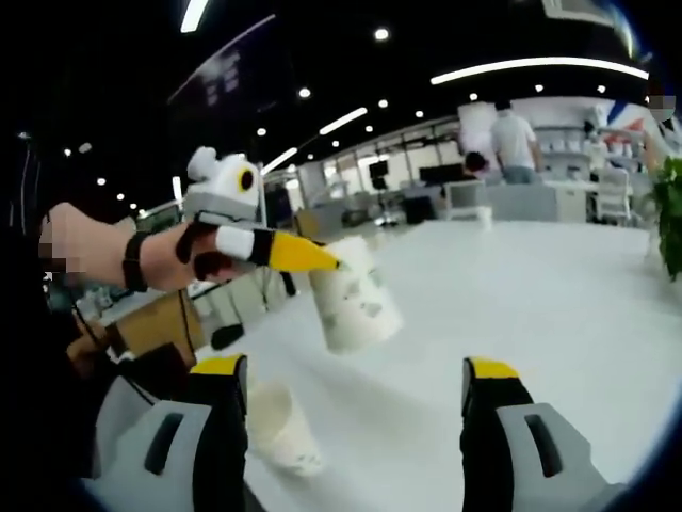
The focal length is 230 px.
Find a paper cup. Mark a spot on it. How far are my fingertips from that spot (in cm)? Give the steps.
Where the fingertips would meet: at (371, 352), depth ≈ 12.8 cm
Paper cup: at (355, 296), depth ≈ 16.8 cm
Ahead = object depth − fingertip depth = 16.8 − 12.8 = 4.0 cm
Right of the fingertips ≈ -0.9 cm
Down from the fingertips ≈ -2.8 cm
Distance = √(ahead² + right² + down²) = √(4.0² + (-0.9)² + (-2.8)²) = 5.0 cm
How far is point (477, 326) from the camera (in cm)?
33.3
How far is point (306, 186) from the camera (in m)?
5.323
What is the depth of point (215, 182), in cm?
17.7
